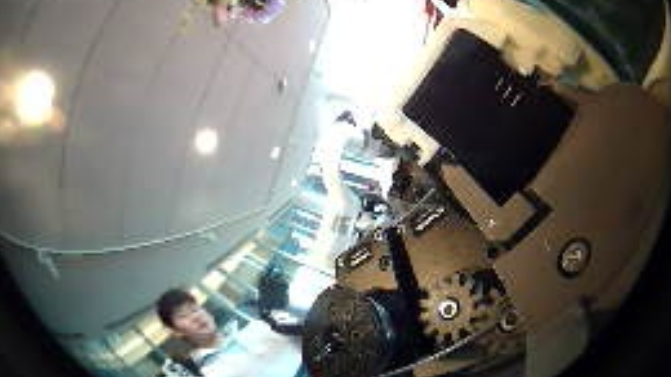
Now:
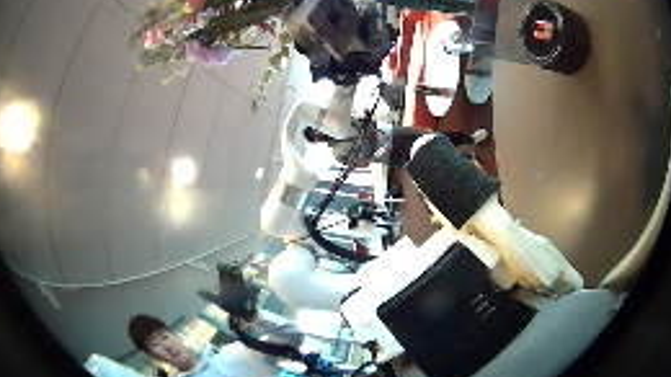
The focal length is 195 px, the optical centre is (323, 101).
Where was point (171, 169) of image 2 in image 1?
[194, 141]
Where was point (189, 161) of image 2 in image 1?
[212, 134]
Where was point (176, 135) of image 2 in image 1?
[201, 113]
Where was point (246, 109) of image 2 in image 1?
[271, 90]
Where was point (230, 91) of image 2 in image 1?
[259, 70]
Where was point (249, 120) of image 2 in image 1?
[272, 100]
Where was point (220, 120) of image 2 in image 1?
[246, 97]
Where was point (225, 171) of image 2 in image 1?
[245, 148]
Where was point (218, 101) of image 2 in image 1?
[246, 79]
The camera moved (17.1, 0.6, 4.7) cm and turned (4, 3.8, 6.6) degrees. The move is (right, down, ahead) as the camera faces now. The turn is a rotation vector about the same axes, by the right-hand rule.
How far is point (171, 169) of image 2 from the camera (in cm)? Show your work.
Same point in image 1: (194, 141)
Lens distortion: too large to triangulate
Depth ≈ 156.8 cm
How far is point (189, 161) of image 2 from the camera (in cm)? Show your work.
Same point in image 1: (212, 134)
Lens distortion: too large to triangulate
Depth ≈ 181.3 cm
